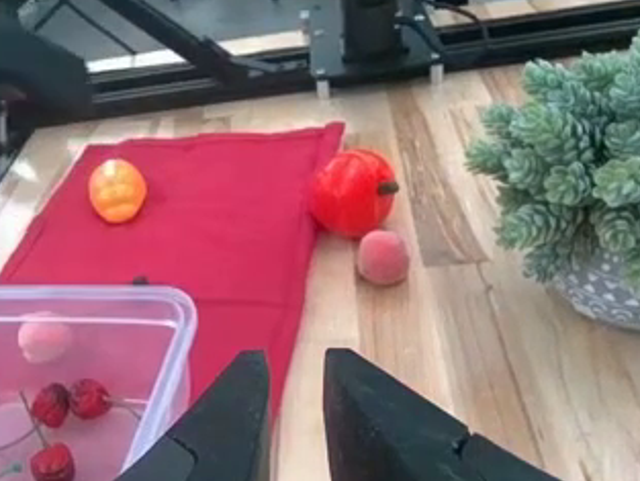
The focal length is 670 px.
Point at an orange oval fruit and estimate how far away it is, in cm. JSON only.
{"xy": [117, 191], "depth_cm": 51.5}
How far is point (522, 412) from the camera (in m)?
0.321
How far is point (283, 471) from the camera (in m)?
0.320
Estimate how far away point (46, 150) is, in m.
0.662
